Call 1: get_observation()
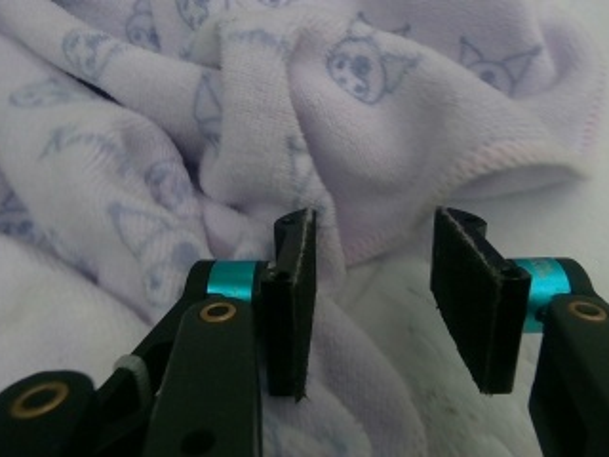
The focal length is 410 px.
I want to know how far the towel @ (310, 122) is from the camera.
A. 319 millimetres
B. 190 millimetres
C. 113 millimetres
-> C
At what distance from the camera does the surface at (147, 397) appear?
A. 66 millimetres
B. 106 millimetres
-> A
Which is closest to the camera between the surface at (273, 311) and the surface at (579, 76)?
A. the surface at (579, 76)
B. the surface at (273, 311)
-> B
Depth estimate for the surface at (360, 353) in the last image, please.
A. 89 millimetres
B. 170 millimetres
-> A
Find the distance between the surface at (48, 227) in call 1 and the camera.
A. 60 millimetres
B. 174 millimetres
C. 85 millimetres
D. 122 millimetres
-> D
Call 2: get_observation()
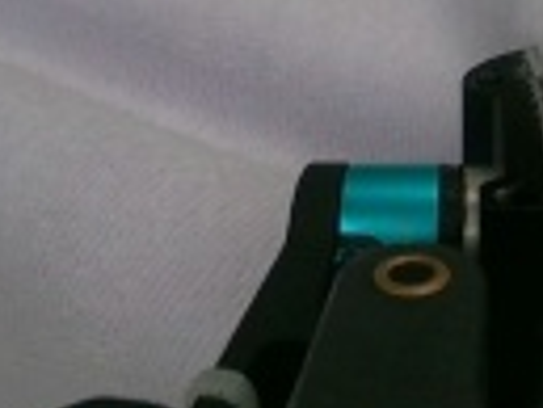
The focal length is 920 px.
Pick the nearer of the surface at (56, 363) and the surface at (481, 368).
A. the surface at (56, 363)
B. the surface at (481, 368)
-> B
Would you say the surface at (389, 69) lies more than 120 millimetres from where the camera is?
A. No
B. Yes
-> B
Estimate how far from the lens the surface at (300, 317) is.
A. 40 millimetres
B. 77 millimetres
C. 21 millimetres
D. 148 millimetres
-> B
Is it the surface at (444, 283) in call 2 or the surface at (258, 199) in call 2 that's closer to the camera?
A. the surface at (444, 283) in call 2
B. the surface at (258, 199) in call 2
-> A
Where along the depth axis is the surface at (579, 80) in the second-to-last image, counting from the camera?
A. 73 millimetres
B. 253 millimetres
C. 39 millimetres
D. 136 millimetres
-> D
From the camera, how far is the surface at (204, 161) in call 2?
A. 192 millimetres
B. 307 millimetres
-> A
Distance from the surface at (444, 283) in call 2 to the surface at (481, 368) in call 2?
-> 9 millimetres
